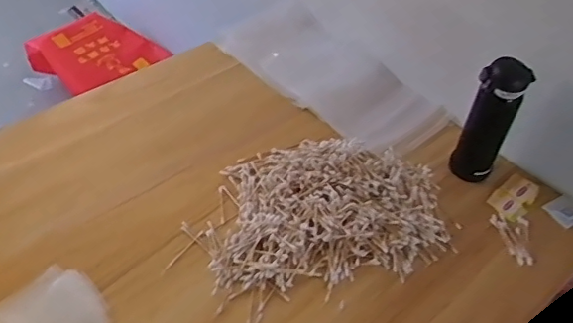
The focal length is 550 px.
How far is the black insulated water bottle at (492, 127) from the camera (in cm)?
88.9
